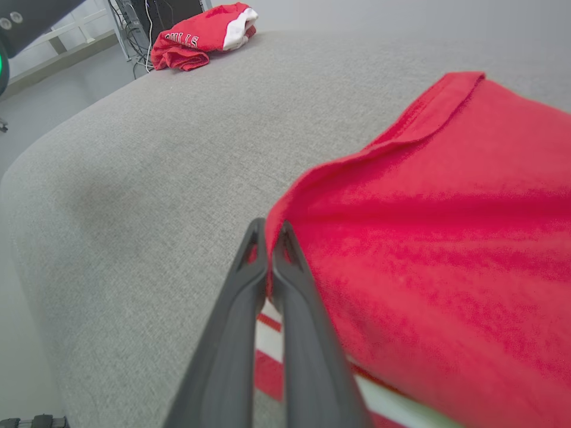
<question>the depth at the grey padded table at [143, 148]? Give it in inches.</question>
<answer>~11.0 in.</answer>
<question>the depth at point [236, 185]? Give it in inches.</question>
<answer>~8.1 in.</answer>
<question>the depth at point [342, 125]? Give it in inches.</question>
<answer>~8.6 in.</answer>
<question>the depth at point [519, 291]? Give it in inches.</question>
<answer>~4.2 in.</answer>
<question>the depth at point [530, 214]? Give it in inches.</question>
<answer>~4.9 in.</answer>
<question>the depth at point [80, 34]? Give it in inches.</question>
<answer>~59.7 in.</answer>
